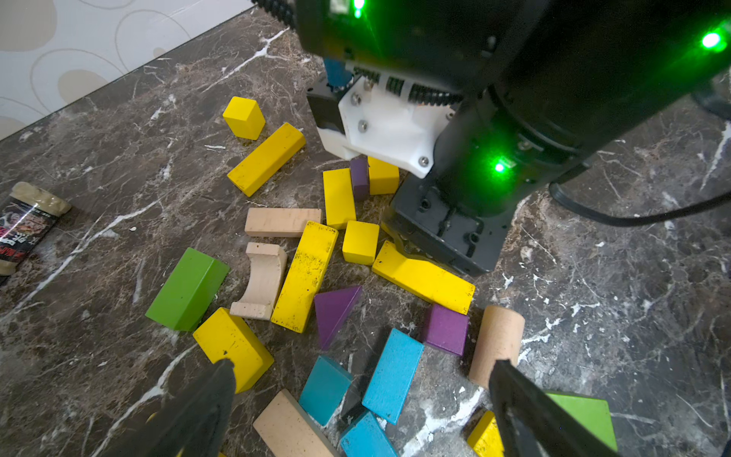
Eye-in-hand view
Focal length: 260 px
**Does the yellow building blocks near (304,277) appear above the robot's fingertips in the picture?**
yes

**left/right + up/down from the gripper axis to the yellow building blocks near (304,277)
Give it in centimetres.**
5.2 centimetres left and 5.1 centimetres down

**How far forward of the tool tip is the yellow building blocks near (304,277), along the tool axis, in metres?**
0.123 metres

